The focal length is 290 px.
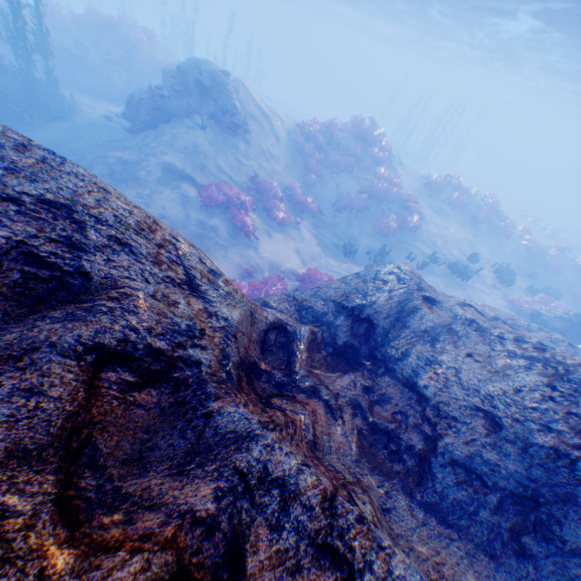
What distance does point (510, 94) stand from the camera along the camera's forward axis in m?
54.8

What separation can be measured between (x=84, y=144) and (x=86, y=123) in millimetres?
3369

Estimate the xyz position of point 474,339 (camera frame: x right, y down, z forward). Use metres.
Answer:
(3.75, 1.01, 5.92)

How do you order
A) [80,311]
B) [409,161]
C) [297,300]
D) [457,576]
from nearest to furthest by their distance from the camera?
[80,311] < [457,576] < [297,300] < [409,161]

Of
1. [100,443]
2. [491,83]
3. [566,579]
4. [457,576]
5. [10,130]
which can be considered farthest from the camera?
[491,83]

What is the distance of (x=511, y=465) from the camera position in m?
3.72

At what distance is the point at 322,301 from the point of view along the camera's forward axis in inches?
219

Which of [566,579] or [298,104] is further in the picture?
[298,104]

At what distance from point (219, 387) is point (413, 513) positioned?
110 inches

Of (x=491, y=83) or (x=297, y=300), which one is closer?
(x=297, y=300)

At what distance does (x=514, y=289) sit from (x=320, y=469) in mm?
20293

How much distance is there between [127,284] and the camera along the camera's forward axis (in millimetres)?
2436

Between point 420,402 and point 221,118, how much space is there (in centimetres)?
1567

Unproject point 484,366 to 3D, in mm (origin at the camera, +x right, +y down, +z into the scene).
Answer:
(3443, 1346, 5160)

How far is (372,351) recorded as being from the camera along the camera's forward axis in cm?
544

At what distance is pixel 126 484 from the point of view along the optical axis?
1946 mm

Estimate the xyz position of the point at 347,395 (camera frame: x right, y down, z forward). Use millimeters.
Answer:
(840, 1552, 4301)

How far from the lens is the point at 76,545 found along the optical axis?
4.86ft

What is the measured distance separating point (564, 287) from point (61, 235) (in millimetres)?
28426

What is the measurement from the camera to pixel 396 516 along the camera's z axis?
3264 millimetres

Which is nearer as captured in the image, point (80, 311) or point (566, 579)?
point (80, 311)

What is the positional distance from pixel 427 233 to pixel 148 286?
18398mm

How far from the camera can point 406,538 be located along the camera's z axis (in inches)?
119
